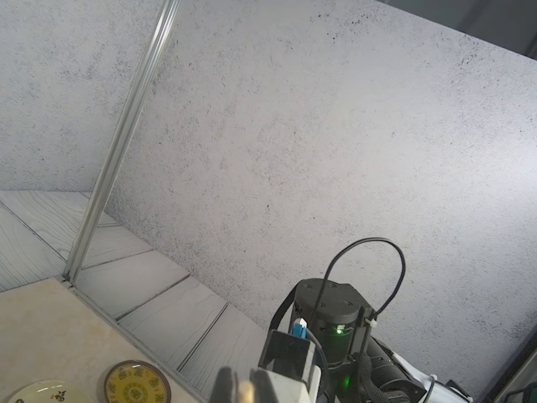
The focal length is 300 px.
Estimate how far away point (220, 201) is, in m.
0.770
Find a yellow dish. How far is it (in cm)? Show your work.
Pixel: (135, 383)
Edge pixels: (104, 391), (170, 391)
Size in pixels = 170 - 104 = 66 px
Actual size ≈ 14.6 cm
Distance = focal length * actual size / size in pixels = 300 * 14.6 / 66 = 66.4 cm
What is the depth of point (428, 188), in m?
0.614
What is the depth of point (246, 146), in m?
0.737
